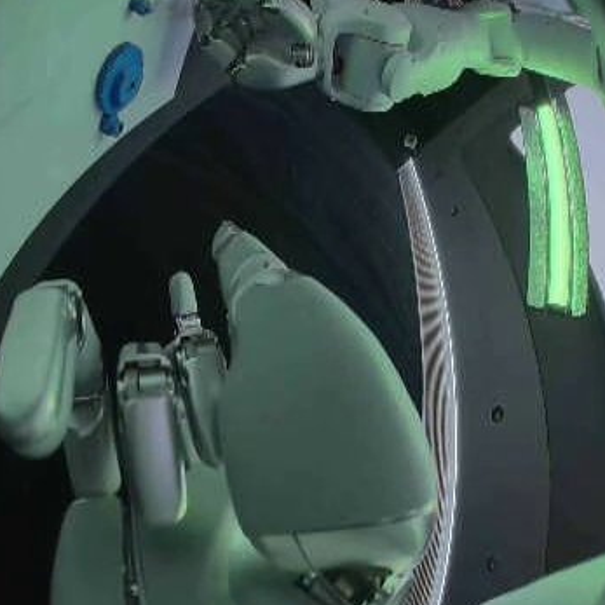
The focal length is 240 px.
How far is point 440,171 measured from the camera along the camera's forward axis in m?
2.17

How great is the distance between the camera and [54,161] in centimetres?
11.6

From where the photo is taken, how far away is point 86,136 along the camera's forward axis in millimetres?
144

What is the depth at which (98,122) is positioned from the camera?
15.2 centimetres

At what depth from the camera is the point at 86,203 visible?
0.21 meters

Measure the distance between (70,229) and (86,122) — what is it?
12.7cm

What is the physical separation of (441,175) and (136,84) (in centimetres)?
268.0

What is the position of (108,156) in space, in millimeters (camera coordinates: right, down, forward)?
(-238, -160, 215)

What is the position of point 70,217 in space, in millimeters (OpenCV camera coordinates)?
(-271, -91, 187)

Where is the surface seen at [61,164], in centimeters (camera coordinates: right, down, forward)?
(-20.9, -10.9, 12.7)

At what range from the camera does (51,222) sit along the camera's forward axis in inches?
5.95

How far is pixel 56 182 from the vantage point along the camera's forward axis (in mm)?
130

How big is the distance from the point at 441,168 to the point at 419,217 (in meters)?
0.53

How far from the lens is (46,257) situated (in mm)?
162

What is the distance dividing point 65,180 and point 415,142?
10.560 feet

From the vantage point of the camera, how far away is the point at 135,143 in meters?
0.27
